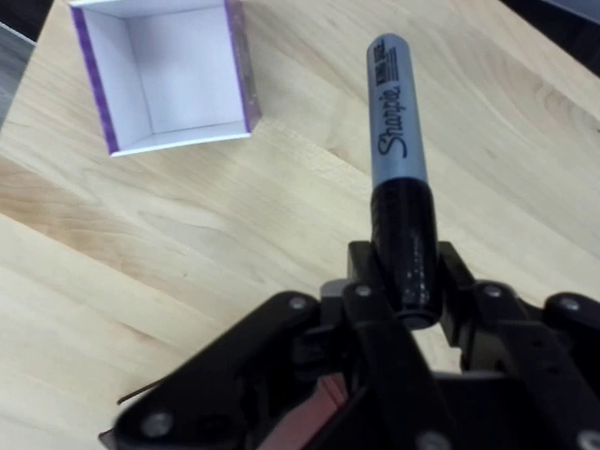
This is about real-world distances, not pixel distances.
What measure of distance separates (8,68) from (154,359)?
1.04 m

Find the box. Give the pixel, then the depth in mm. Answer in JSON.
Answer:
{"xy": [185, 72], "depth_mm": 323}

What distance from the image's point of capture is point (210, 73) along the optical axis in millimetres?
323

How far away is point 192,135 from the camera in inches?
11.52

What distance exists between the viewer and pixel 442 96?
0.33 m

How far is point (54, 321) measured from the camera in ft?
1.27

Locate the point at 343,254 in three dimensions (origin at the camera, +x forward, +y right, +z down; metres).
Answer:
(0.371, 0.035, 0.024)

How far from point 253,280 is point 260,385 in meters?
0.28

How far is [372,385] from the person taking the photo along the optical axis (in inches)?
3.35

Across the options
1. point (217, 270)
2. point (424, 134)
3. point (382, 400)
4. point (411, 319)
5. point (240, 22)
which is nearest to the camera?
point (382, 400)

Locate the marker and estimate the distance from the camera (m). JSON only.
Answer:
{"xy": [399, 169], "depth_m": 0.164}

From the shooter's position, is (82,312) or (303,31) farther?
(82,312)

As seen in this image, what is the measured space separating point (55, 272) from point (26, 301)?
38 mm

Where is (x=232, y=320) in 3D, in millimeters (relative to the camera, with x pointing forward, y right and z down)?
(389, -57, 81)

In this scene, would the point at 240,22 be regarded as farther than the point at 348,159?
No

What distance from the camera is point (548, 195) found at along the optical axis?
35.7 cm

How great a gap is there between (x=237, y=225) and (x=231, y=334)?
0.843 ft

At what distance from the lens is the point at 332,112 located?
33.5cm

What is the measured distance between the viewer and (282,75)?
0.33 meters
